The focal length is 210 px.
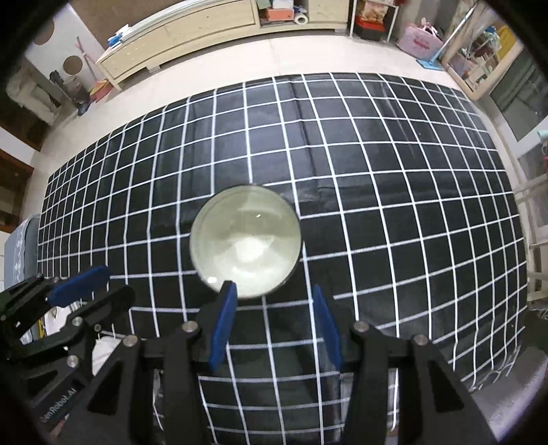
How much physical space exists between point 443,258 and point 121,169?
0.44m

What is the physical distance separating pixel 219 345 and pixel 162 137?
279 mm

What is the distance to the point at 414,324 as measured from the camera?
6.66 inches

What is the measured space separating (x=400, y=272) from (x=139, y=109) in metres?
1.30

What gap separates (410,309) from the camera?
17.3 cm

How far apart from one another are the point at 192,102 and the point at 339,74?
222 millimetres

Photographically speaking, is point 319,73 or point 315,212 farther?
point 319,73

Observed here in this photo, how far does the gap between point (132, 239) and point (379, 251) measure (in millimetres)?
280

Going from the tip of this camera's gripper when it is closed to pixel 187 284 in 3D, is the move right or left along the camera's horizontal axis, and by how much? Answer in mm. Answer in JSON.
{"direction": "left", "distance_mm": 92}

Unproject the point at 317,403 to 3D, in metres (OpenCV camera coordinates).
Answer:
(0.044, 0.179, 0.162)

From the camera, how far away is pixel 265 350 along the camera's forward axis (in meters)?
0.18

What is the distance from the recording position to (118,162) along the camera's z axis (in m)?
0.24

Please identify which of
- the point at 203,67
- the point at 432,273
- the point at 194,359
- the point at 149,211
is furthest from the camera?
the point at 203,67

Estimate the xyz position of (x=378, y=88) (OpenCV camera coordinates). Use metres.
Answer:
(0.152, -0.210, 0.228)

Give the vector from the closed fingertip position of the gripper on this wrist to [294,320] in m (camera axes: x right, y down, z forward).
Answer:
(0.017, 0.047, 0.055)

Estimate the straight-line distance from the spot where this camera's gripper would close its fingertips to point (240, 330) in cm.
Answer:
9.0

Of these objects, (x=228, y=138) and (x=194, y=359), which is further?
(x=228, y=138)

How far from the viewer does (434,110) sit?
0.21 metres

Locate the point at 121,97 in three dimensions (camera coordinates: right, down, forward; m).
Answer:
(-1.021, -0.895, 0.889)

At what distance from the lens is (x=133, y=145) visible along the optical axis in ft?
0.81

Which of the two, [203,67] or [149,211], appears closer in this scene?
[149,211]

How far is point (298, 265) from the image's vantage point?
0.19 meters

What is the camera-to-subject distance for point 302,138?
22.0 centimetres

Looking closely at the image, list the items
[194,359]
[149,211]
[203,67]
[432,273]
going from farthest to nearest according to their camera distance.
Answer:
1. [203,67]
2. [149,211]
3. [432,273]
4. [194,359]

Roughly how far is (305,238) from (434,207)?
157mm

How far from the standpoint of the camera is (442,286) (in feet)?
0.56

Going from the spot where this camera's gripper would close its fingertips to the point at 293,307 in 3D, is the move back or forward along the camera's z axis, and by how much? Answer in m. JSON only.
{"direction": "forward", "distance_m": 0.058}
